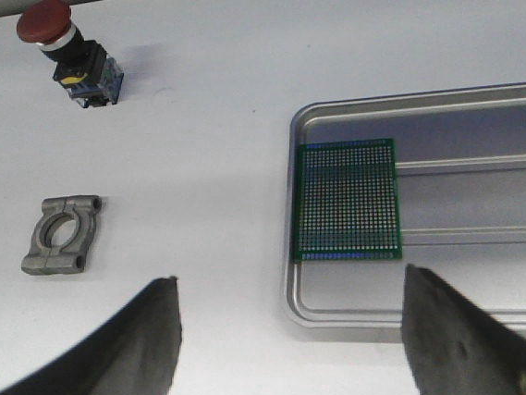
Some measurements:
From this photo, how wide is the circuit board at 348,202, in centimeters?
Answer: approximately 6.2cm
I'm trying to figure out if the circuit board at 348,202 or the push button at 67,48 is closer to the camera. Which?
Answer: the circuit board
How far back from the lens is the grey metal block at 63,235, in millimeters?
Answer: approximately 304mm
